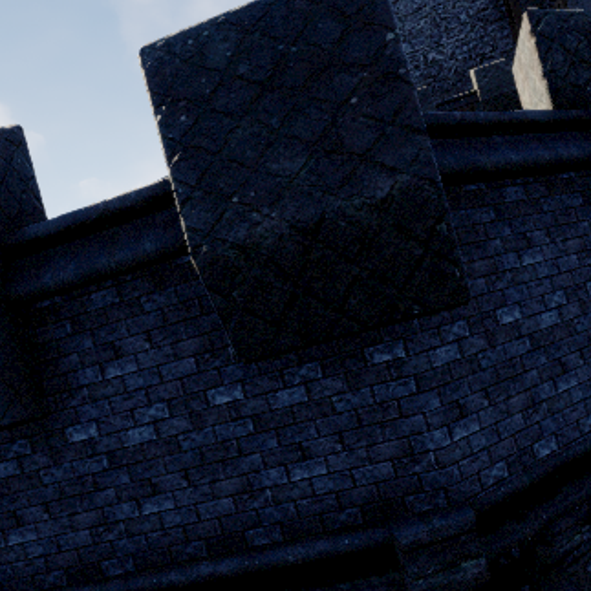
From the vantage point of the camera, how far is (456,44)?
88.2ft

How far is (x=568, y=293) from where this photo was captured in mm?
4337

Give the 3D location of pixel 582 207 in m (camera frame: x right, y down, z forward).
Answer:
(2.35, -0.71, 4.62)

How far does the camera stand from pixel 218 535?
154 inches

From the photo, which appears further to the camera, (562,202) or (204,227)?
(562,202)

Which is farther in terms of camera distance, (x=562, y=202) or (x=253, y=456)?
(x=562, y=202)

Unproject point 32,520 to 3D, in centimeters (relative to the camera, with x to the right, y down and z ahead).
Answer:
(-186, 162, 431)

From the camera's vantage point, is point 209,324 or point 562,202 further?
point 562,202

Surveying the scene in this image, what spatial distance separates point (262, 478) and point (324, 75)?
2479 millimetres

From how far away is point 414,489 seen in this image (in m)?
3.56

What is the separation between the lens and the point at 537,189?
14.4 ft

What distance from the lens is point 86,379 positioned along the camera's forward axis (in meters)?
4.19

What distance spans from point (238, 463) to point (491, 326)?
194 cm

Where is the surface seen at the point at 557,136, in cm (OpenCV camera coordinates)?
(208, -126, 453)

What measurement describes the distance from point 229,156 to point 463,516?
2406mm

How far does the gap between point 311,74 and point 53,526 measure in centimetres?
351

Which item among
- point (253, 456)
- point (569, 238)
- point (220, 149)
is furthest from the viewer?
point (569, 238)

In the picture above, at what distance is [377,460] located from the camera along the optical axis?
3.62m

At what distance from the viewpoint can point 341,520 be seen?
3683 millimetres

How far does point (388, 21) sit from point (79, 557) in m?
3.97

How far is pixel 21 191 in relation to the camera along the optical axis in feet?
15.4

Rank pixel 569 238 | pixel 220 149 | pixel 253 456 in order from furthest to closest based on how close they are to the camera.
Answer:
1. pixel 569 238
2. pixel 253 456
3. pixel 220 149

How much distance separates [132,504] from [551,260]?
3.52 meters
